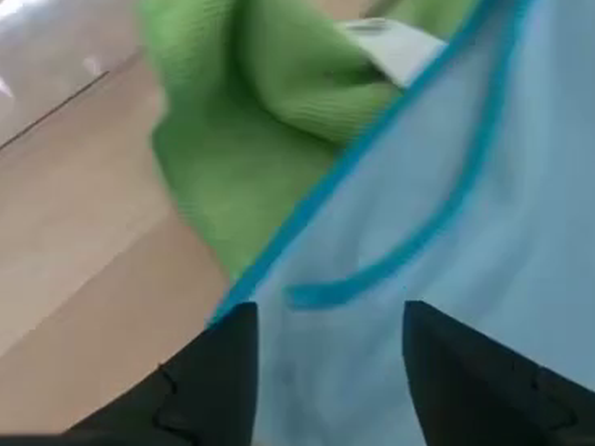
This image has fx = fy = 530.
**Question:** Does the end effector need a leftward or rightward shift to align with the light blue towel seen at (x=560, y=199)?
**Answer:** right

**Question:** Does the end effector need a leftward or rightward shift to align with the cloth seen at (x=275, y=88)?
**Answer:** left

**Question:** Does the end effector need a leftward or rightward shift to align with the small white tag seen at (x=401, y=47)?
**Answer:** right

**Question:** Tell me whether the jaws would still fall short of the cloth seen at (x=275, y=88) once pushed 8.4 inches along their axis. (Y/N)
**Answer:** N

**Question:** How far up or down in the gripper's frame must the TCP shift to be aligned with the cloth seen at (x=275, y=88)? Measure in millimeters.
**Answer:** up by 41

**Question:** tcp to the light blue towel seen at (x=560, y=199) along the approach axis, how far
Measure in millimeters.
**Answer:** 67

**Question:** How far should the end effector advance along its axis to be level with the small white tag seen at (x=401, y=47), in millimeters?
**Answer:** 91

